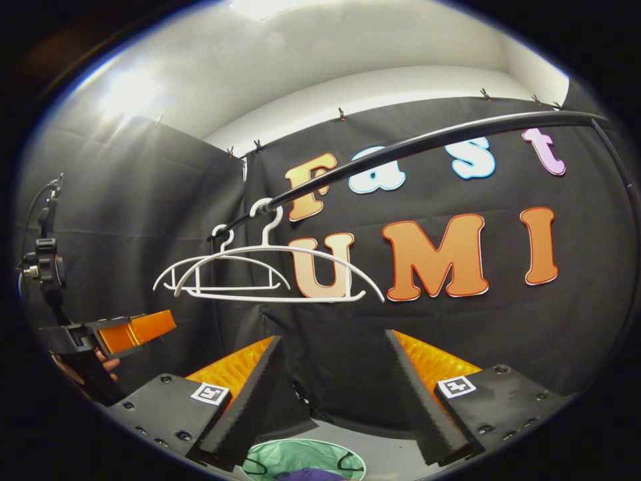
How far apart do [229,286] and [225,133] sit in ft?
7.731

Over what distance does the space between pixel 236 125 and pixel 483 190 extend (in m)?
2.677

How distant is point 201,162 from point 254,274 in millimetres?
792

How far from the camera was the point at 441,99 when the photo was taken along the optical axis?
27.16 inches

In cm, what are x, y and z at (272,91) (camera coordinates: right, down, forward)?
(-53.0, -180.0, 172.1)

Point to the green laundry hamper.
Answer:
(272, 457)

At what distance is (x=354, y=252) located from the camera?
0.812m

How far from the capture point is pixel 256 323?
1069mm

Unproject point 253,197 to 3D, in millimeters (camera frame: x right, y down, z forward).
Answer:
(-386, -281, 1164)

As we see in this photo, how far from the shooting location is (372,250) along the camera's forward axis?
776mm

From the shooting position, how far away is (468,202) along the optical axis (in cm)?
61.2

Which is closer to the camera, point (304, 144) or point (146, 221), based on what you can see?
point (146, 221)

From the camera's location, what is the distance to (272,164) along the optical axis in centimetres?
113.8

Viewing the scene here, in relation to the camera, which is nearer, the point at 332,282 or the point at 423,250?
the point at 423,250

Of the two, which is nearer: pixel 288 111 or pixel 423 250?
pixel 423 250

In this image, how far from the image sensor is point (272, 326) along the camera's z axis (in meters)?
1.089

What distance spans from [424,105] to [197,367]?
5.920 feet

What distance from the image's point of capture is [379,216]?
2.555 ft
